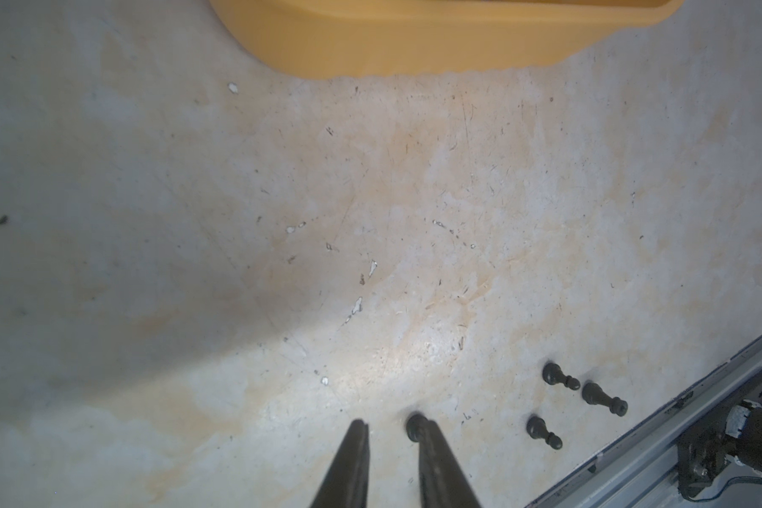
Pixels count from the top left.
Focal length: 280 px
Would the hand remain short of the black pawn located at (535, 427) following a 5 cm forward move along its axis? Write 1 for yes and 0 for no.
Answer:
1
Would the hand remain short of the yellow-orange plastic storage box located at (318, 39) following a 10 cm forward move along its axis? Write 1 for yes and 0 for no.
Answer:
0
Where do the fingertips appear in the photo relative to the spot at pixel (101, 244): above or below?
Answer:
The fingertips appear below the spot at pixel (101, 244) in the photo.
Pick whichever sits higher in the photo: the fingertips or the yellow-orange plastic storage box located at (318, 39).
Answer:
The yellow-orange plastic storage box located at (318, 39) is higher in the photo.
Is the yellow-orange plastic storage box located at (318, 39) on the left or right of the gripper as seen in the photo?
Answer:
Left, that's it.
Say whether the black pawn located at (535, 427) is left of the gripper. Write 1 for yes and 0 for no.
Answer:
0
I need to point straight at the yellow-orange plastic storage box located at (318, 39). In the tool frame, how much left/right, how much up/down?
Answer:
It's 2.2 cm to the left and 10.8 cm up.
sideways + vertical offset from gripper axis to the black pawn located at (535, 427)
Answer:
The alignment correction needed for the black pawn located at (535, 427) in the end effector's frame is 11.5 cm to the right and 11.1 cm down.
